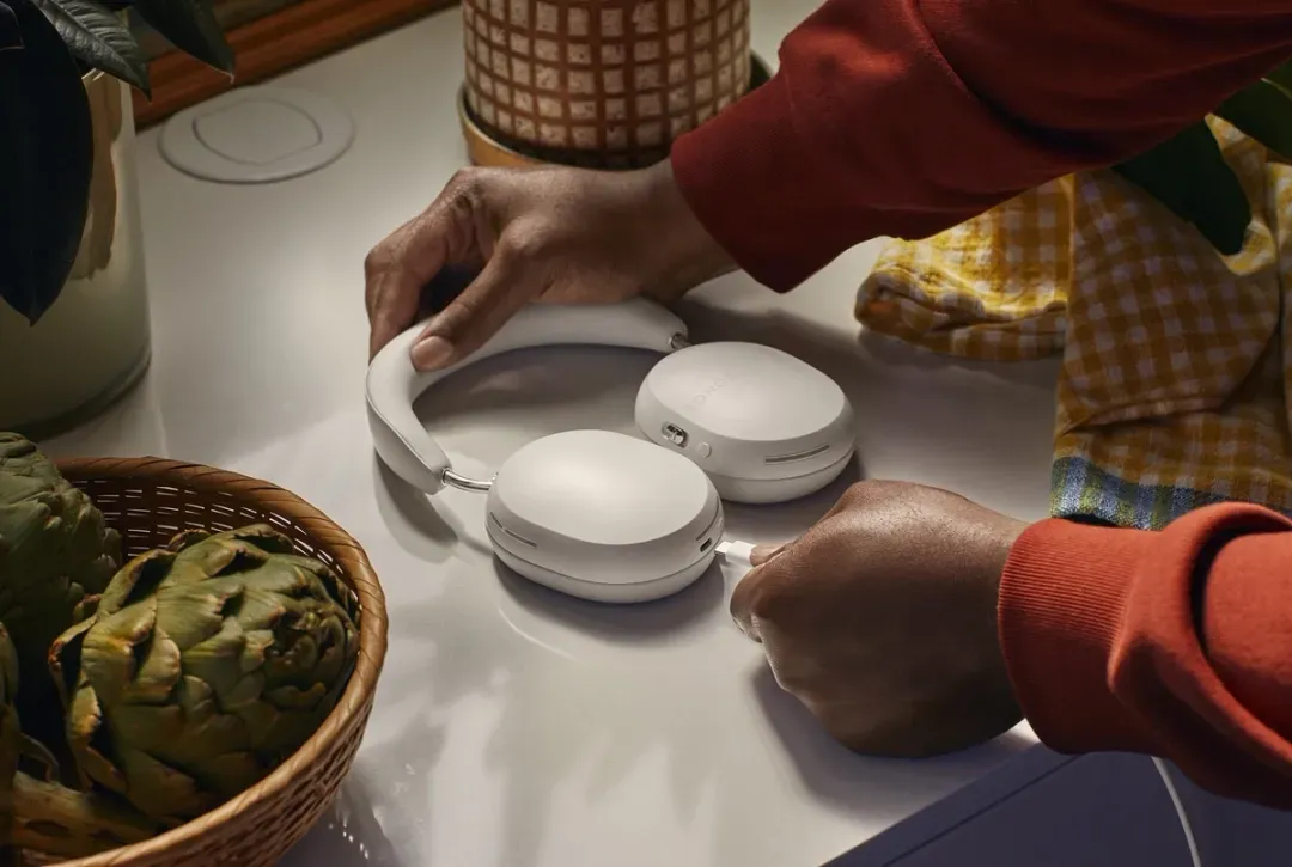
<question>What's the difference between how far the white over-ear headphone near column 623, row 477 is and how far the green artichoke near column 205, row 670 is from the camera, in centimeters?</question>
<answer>17 cm</answer>
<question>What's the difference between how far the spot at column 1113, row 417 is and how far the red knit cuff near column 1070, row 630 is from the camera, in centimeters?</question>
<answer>16 cm</answer>
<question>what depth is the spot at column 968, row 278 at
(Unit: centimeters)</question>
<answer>104 cm</answer>
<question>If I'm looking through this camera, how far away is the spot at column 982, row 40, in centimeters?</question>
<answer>95 cm</answer>
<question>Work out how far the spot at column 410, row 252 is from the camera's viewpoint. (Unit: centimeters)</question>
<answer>102 cm</answer>
